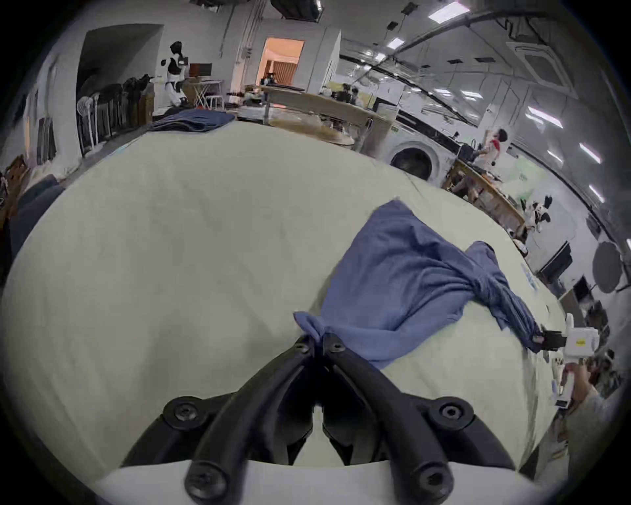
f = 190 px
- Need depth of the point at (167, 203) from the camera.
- 219 mm
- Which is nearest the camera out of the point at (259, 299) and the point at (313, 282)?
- the point at (259, 299)
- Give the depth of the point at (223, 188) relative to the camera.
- 279 mm
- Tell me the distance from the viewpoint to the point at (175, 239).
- 189 mm
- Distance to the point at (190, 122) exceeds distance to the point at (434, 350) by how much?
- 207 mm
